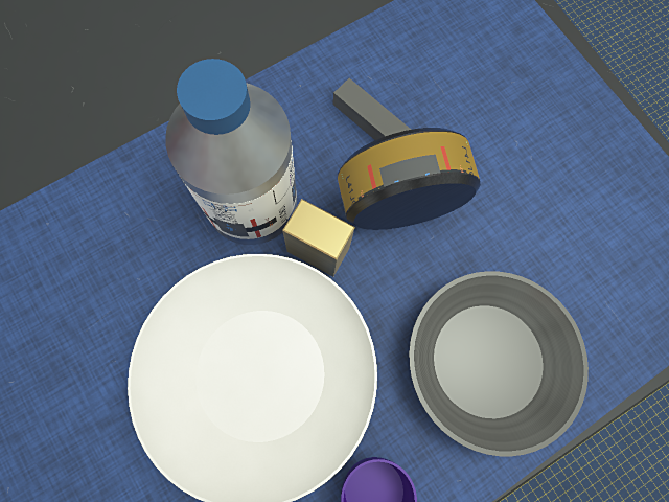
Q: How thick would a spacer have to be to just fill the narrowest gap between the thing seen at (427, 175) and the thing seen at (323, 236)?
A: 0.7 centimetres.
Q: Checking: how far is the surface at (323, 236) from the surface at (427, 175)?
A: 6.9 centimetres.
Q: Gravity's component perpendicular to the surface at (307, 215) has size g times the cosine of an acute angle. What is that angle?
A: 0 deg.
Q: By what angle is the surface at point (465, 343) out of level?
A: 0 deg.
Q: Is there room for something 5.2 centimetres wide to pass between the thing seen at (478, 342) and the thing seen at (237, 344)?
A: No.
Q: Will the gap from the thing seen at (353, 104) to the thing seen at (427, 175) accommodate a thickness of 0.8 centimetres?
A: Yes.
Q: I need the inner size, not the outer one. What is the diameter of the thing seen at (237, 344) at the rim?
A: 13.9 centimetres.
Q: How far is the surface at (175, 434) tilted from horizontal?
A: 49 deg.
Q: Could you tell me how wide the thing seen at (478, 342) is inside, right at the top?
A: 10.6 centimetres.
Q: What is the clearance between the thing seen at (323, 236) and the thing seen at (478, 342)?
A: 6.0 centimetres.
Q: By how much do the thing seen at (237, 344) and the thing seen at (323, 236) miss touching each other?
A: 0.8 centimetres.
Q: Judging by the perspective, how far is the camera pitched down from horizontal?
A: 76 deg.
